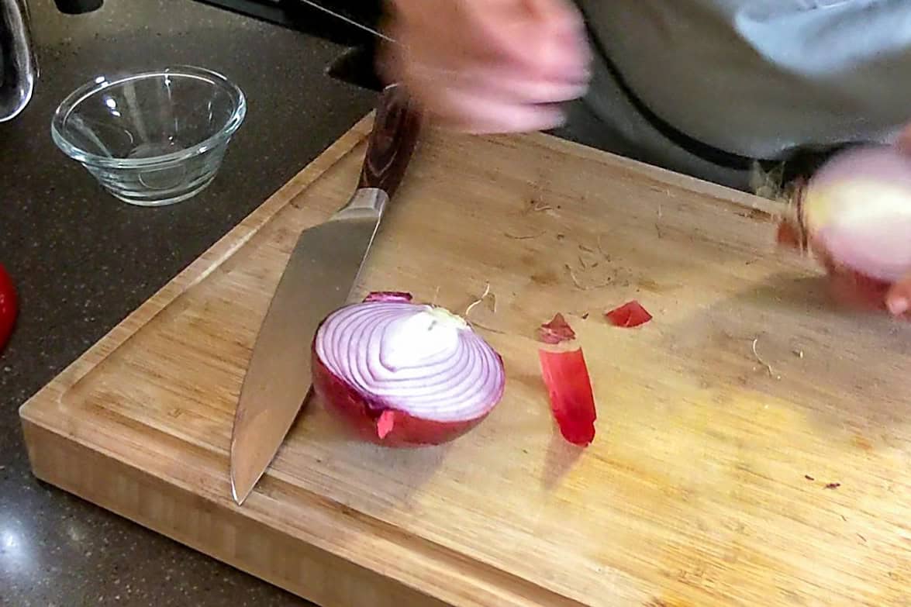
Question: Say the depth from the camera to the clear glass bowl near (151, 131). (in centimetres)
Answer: 105.2 centimetres.

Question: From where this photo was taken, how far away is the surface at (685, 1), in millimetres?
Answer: 993 millimetres.

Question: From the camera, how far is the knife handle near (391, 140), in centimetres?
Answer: 98.3 centimetres.

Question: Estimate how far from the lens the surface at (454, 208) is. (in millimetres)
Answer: 966 millimetres.

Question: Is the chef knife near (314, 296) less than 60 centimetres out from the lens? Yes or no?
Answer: No.

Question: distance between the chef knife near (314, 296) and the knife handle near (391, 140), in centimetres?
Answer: 13.4 centimetres.

